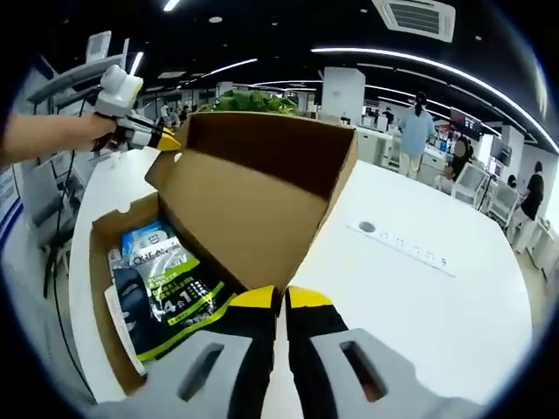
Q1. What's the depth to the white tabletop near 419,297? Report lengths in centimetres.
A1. The white tabletop near 419,297 sits about 21.4 cm away.

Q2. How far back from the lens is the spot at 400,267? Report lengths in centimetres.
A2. Estimated at 27.6 cm.

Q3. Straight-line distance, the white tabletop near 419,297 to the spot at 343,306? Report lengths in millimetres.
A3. Around 145 mm, point to point.

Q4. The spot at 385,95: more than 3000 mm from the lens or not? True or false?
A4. True

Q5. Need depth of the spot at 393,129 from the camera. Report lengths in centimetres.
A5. It's about 403.0 cm away.

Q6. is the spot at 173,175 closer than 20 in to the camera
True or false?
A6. True

